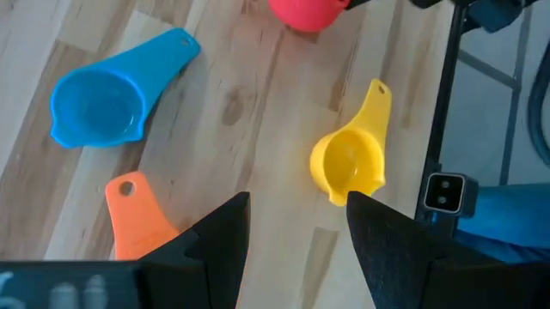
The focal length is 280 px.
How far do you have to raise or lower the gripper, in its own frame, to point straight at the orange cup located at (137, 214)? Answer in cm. 5.0 down
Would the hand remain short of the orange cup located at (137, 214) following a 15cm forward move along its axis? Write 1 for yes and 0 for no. 0
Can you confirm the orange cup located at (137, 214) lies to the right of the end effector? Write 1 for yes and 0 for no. 0
